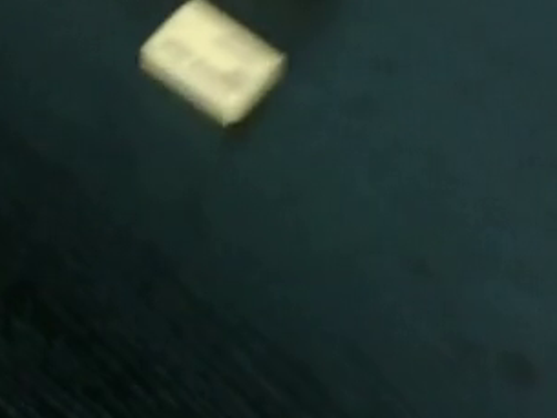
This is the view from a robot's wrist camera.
The 3D distance between pixel [455, 245] and pixel [408, 296] comes to 2.2 cm.
The vector from pixel [185, 318] to pixel [66, 26] has a length of 9.9 cm.
A straight line from pixel [530, 106] to pixel [181, 387] would be 14.1 cm long.
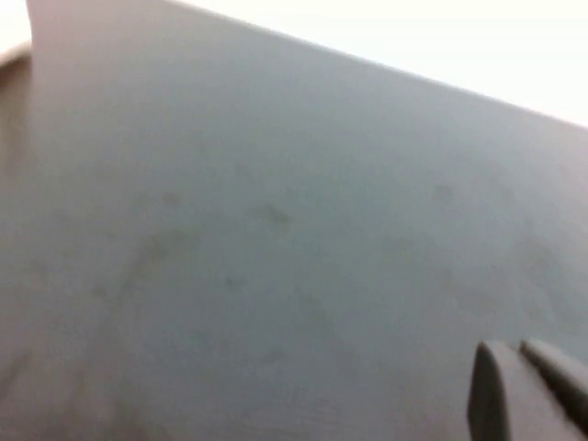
The 3D distance between pixel [245, 111] and pixel [126, 300] comes to 20.6 cm.
The vector from pixel [104, 93] to pixel [507, 156] has a length of 33.9 cm.
A straight line from pixel [500, 421] to pixel [173, 277] would be 21.9 cm long.
